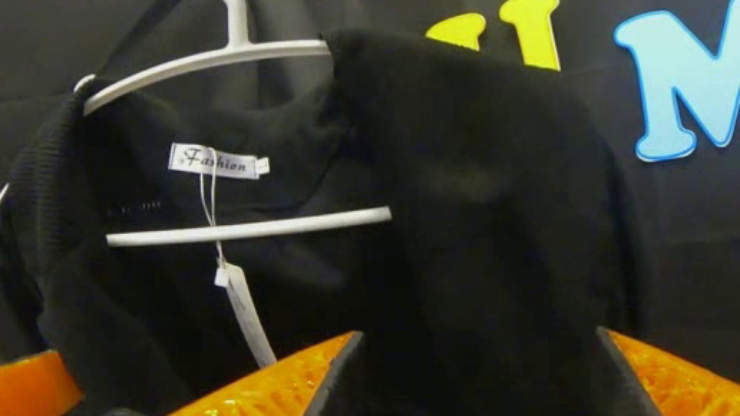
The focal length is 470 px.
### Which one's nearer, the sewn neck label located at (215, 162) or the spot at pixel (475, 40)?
It's the sewn neck label located at (215, 162).

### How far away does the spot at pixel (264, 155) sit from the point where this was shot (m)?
Depth: 0.233 m.

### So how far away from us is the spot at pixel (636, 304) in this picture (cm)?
The depth is 23.7 cm.

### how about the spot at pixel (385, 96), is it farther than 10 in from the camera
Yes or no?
no

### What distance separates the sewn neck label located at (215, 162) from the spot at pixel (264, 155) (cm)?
Straight line: 2.6 cm.

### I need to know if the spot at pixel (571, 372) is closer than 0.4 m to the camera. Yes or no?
yes

